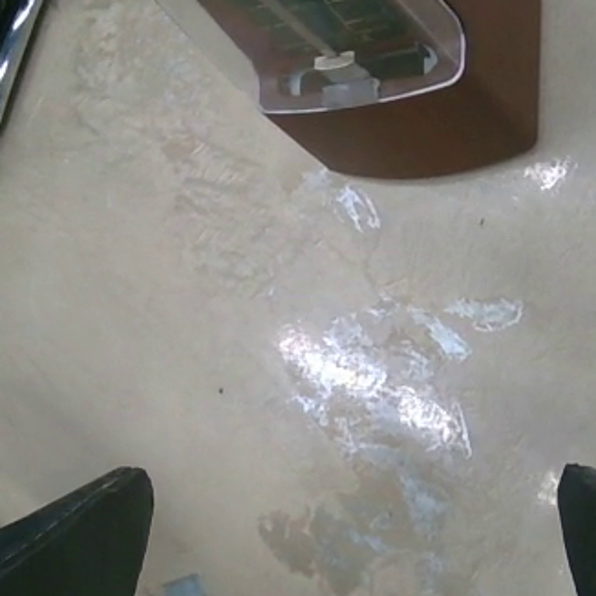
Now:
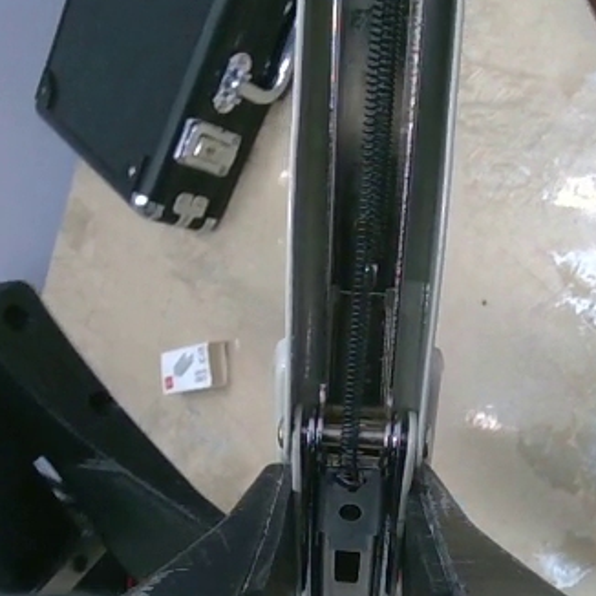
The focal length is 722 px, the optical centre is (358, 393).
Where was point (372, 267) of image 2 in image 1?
moved
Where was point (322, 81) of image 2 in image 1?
moved
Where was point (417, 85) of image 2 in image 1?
moved
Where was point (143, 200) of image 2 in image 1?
out of view
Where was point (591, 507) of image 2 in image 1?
[325, 590]
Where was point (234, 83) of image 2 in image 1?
out of view
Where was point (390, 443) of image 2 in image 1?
moved
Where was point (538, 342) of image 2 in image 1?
[272, 435]
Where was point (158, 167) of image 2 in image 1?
out of view
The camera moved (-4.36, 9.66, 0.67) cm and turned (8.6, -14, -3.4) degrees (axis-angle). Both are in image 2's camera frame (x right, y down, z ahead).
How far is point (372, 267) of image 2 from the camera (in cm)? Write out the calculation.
In image 1: it moved, so can't triangulate
Depth ≈ 11.0 cm
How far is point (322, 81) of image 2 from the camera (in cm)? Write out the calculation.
In image 1: it moved, so can't triangulate
Depth ≈ 10.0 cm
